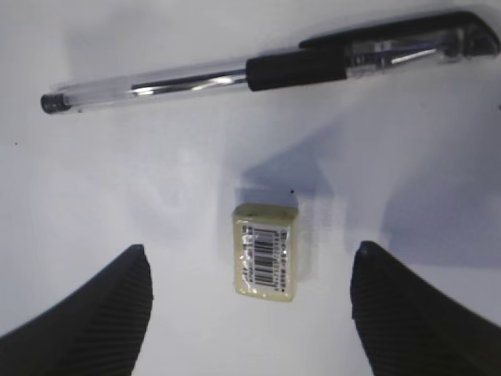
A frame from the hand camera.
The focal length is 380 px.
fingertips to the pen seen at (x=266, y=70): 2 inches
